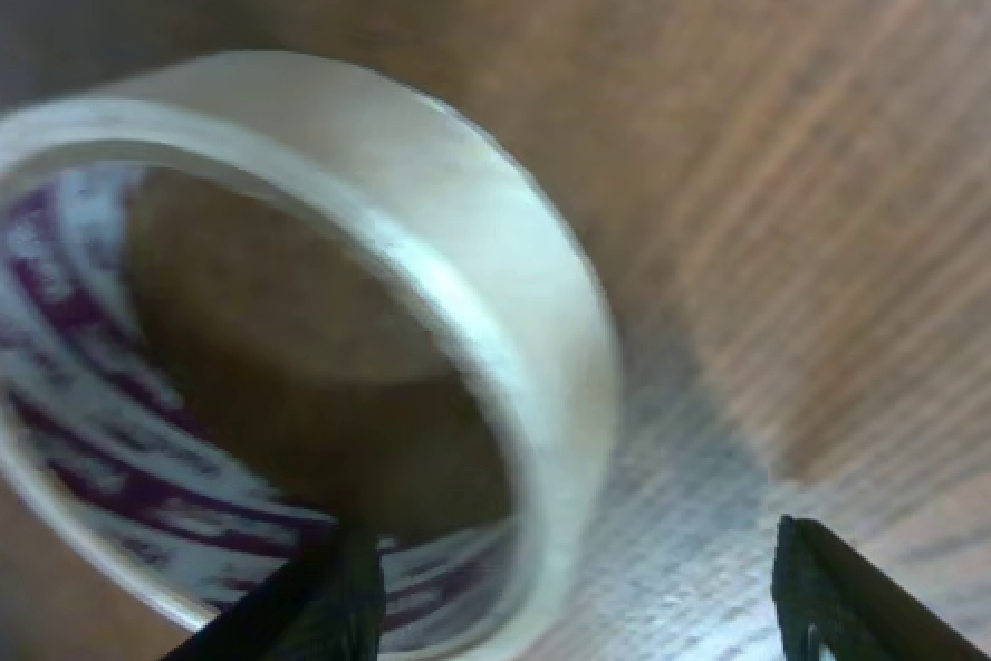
the tape roll at (293, 128) vert. offset from the tool axis, wrist cam (millimeters): 54 up
the tape roll at (293, 128) L/R of the fingertips: left
